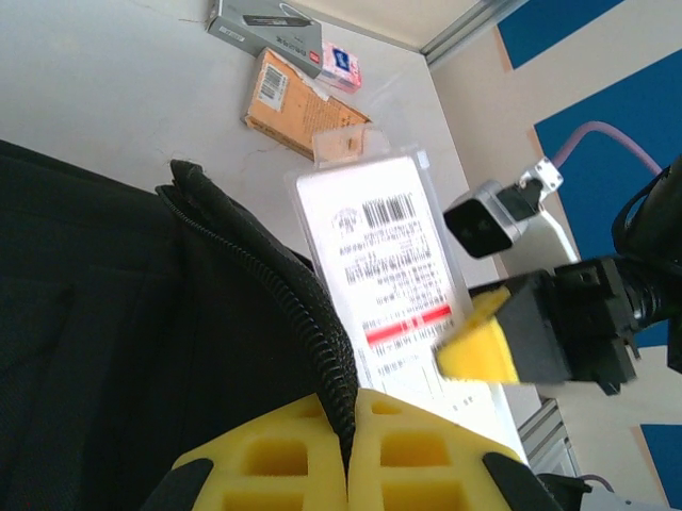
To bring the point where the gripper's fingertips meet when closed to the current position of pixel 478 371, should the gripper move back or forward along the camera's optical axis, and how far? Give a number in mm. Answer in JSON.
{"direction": "forward", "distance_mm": 126}

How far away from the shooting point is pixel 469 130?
2.771 ft

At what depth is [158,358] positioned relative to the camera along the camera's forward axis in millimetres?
321

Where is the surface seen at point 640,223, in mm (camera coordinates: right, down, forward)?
(188, -19, 262)

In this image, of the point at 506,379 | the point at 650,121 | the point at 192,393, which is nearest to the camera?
the point at 506,379

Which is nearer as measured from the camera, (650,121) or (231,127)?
(231,127)

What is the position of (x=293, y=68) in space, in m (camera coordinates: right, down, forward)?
(-0.062, -0.237, 0.534)

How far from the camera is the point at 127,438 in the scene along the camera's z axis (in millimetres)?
296

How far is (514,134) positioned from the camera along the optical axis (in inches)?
30.81

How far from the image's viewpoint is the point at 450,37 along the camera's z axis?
82.5cm

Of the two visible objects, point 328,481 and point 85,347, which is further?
point 85,347

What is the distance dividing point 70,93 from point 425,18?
2.099 ft

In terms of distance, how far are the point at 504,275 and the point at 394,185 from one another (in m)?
0.595

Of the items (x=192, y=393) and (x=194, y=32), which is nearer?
(x=192, y=393)

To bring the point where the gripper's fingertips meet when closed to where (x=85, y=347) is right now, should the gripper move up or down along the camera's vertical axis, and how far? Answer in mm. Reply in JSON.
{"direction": "down", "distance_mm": 31}

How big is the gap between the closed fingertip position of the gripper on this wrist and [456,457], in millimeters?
34

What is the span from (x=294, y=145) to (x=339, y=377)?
476 mm

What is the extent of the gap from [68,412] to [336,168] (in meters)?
0.238

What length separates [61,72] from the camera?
376mm

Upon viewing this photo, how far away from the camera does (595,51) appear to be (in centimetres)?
67.9

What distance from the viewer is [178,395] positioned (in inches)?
12.55

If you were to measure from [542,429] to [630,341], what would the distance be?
59.7 centimetres

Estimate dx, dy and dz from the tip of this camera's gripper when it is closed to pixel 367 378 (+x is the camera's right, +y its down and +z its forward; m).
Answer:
(0.011, 0.029, 0.118)

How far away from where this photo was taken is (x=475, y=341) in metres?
0.219

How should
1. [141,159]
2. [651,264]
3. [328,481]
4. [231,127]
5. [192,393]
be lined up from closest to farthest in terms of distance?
[328,481], [651,264], [192,393], [141,159], [231,127]

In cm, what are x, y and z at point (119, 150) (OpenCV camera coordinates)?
(-20.9, -9.6, 39.1)

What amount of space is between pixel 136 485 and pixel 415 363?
0.723ft
